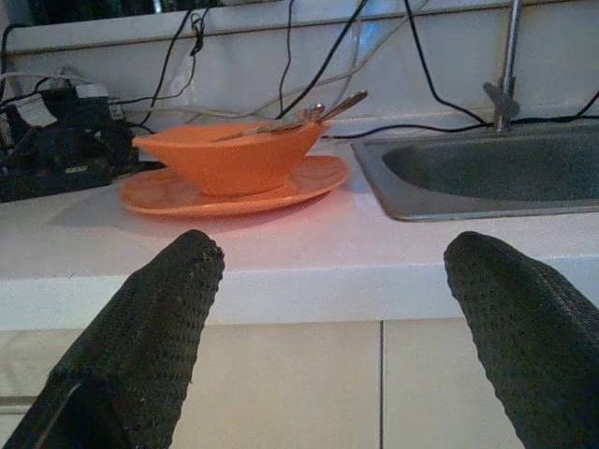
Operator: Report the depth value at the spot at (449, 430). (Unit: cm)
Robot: 27.6 cm
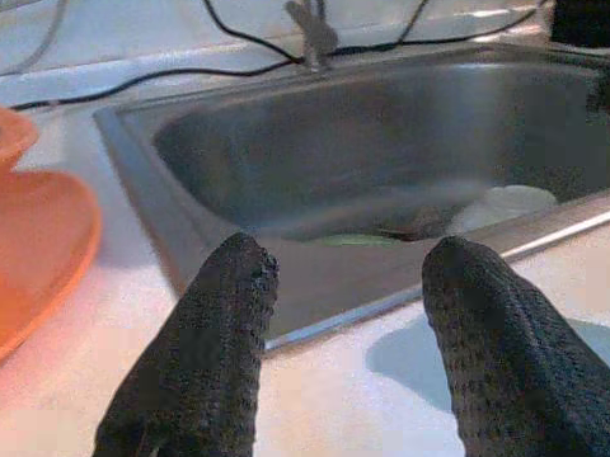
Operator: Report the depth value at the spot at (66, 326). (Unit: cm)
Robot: 19.7 cm
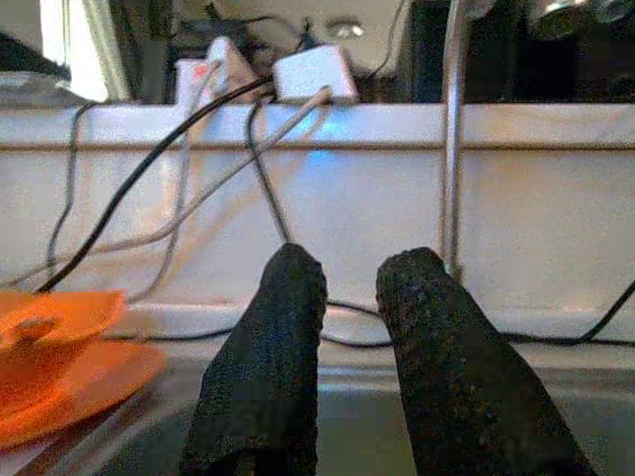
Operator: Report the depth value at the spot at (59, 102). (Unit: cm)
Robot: 43.1 cm
